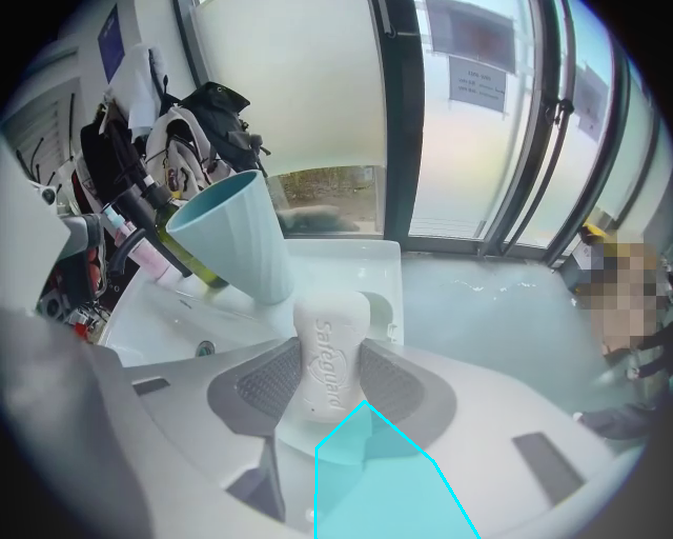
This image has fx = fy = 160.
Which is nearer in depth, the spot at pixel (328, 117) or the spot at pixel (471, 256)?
spot at pixel (328, 117)

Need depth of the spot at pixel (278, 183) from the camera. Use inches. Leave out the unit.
40.1

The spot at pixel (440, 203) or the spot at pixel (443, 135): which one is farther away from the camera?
spot at pixel (440, 203)

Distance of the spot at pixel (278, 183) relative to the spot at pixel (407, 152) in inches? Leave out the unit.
33.3

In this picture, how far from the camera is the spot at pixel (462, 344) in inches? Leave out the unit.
27.7

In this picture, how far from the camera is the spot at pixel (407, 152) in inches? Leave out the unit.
24.6

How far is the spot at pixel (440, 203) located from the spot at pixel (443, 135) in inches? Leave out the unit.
16.3

